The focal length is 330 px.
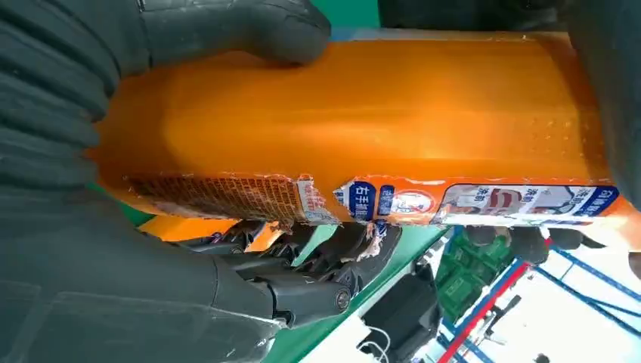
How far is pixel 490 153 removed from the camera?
0.339 ft

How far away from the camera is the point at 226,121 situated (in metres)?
0.110

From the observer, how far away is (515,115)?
9.9 centimetres

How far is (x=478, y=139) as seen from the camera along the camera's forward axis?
0.335 feet

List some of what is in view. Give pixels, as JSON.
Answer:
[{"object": "orange bottle", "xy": [363, 128]}]

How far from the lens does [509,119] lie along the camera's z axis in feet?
0.327
